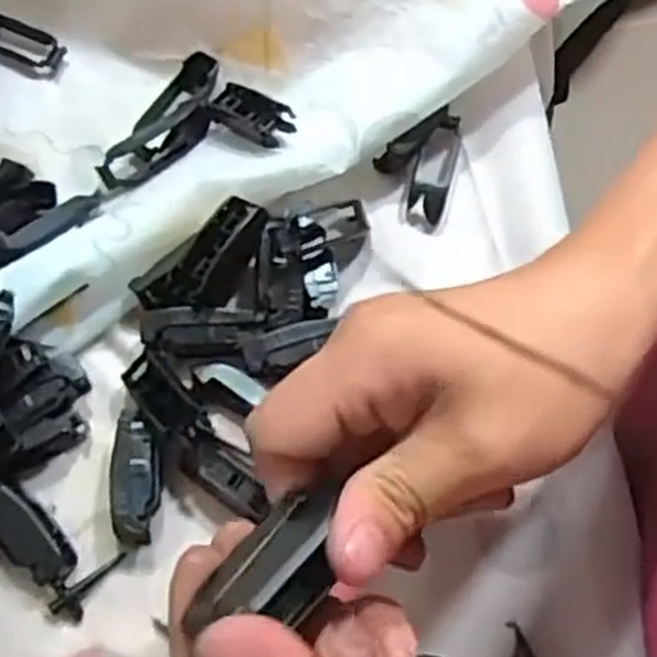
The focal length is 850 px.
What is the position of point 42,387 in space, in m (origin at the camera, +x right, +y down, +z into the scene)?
(-0.112, 0.023, 0.327)

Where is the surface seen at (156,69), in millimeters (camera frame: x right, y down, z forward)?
(-81, -122, 394)

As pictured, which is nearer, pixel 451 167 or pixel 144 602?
pixel 144 602

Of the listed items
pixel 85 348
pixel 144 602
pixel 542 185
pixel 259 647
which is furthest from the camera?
pixel 542 185

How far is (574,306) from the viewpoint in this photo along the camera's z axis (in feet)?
0.745

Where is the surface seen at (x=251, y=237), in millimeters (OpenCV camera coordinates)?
(-32, -38, 354)

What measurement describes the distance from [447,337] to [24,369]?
184mm

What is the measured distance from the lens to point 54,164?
1.253 ft

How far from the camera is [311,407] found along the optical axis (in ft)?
0.720

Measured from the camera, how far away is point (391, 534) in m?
0.215

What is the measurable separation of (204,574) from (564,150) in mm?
979

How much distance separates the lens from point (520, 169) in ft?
1.260

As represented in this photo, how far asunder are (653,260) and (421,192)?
0.471 feet

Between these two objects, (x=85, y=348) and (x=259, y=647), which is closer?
(x=259, y=647)

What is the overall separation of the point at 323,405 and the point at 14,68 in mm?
272

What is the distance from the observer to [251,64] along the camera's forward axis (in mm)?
389

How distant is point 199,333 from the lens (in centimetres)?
33.7

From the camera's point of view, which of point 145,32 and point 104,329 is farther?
point 145,32

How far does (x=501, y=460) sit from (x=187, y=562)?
0.276 ft

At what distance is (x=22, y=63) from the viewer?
0.396 m

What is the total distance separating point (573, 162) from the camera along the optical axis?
109.1 centimetres

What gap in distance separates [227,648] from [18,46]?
0.321 metres

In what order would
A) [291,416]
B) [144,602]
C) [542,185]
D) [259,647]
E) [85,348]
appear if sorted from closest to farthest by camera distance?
1. [259,647]
2. [291,416]
3. [144,602]
4. [85,348]
5. [542,185]
